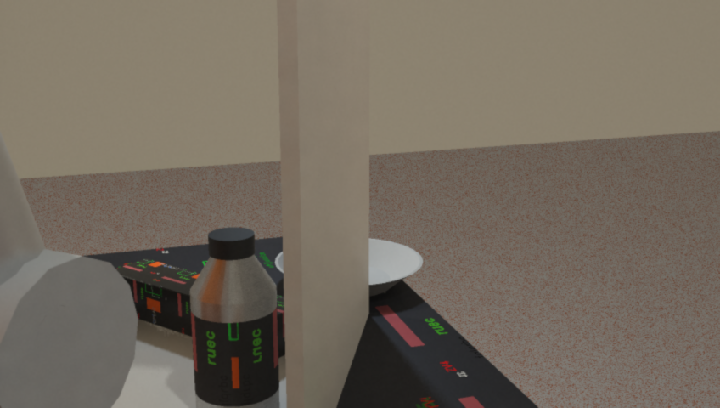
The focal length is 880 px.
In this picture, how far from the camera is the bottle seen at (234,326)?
Roughly 55.7 cm from the viewpoint.

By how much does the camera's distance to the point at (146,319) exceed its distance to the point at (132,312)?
About 45.9 cm further away.

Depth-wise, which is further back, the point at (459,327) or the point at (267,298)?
I think the point at (459,327).

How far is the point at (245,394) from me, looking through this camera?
The camera is 57.1 cm from the point at (245,394).

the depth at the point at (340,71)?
It's about 58.8 cm away.

